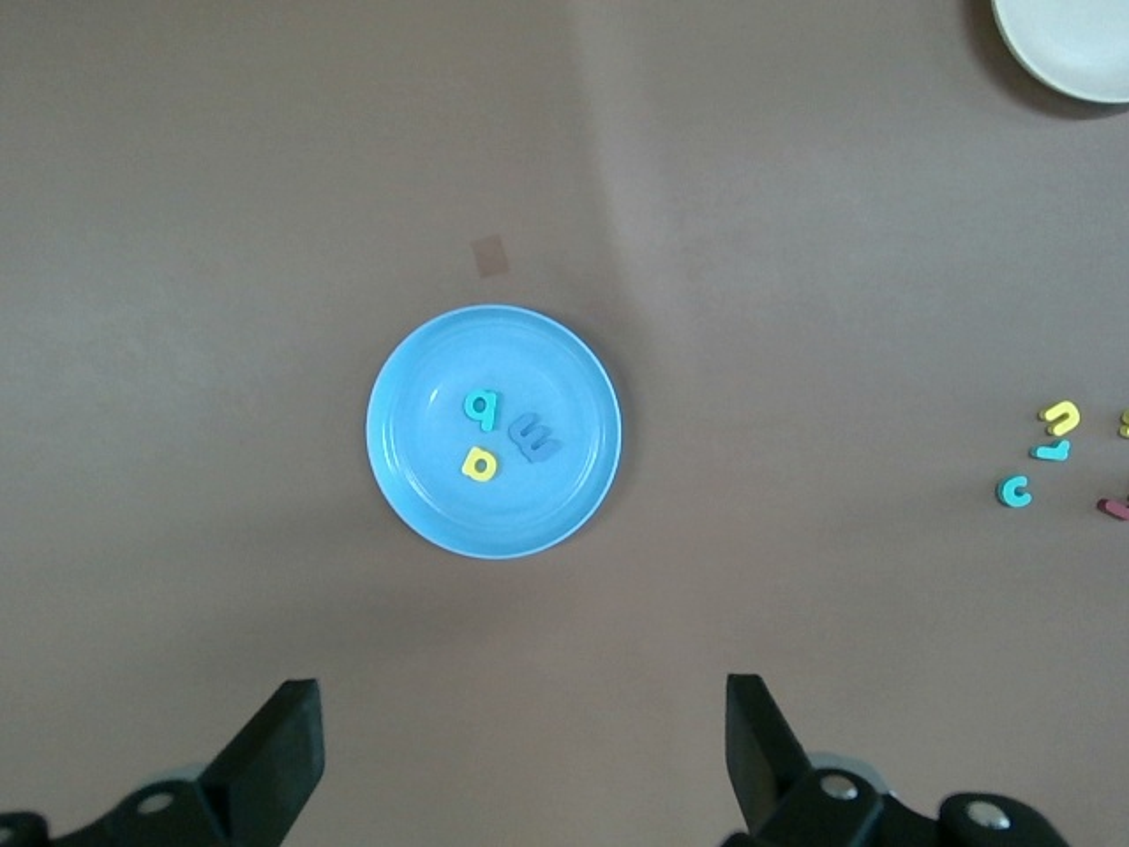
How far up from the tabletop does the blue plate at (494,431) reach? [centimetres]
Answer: 2.0 cm
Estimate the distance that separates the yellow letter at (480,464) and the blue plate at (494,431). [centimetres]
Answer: 2.9 cm
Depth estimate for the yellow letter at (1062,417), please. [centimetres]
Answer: 54.1 cm
